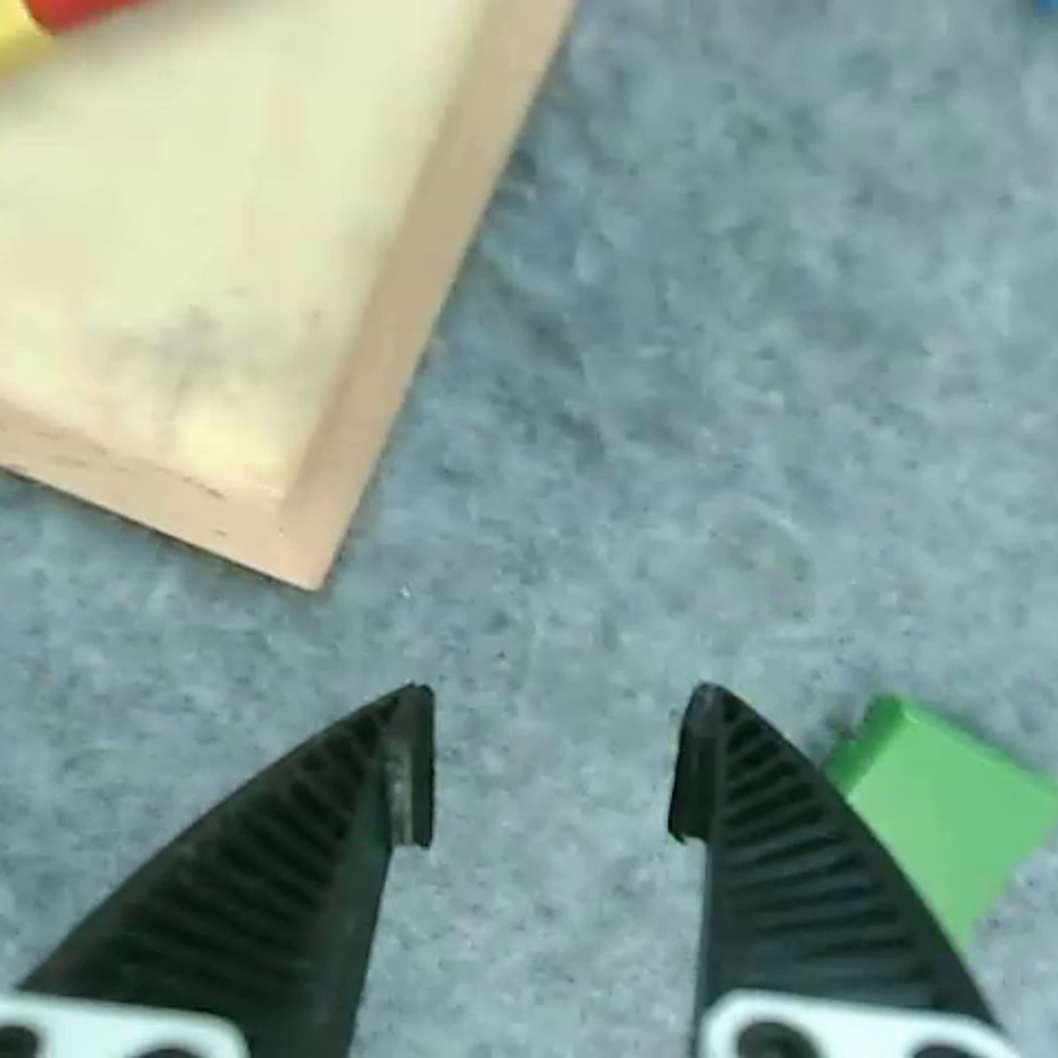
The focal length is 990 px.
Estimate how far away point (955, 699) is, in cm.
16.4
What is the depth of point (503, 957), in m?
0.176
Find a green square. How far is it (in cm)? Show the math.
Position in the image: (955, 810)
Opposite edges: (846, 740), (1014, 870)
Size in the image = sqrt((1014 - 846)^2 + (870 - 740)^2) = 212 px
Real size: about 3.4 cm
Depth = focal length * real size / size in the image = 990 * 3.4 / 212 = 15.9 cm
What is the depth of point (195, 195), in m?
0.141
